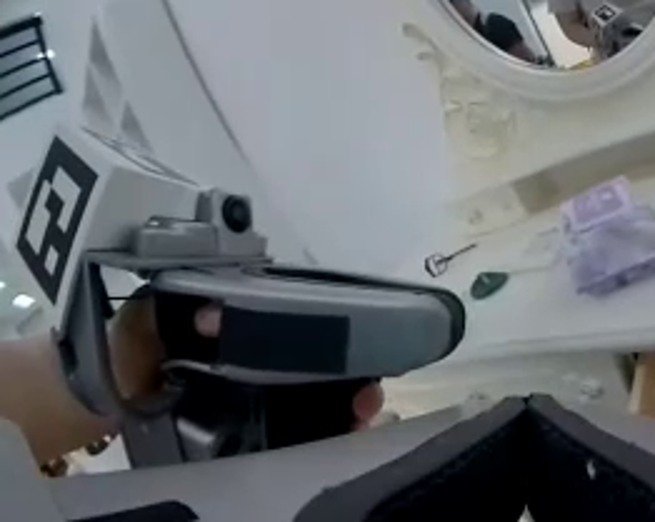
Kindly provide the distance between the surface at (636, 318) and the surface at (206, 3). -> About 1.443m, straight-line.
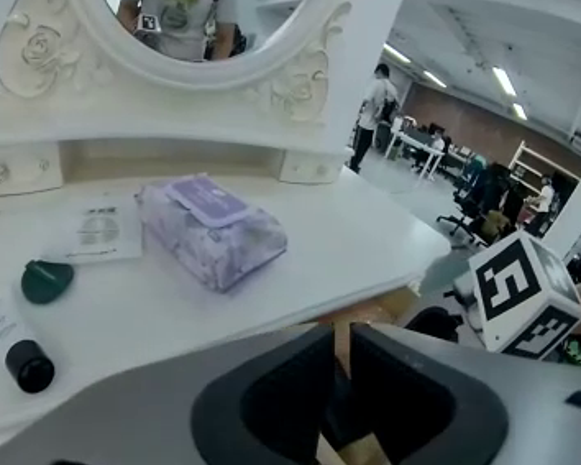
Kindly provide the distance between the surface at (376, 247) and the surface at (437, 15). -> About 3.842m, straight-line.
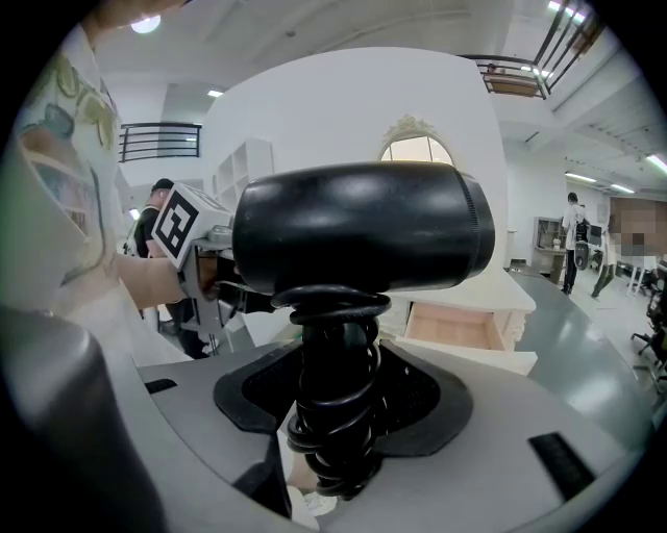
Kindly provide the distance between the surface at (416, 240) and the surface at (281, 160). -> About 1.589m, straight-line.
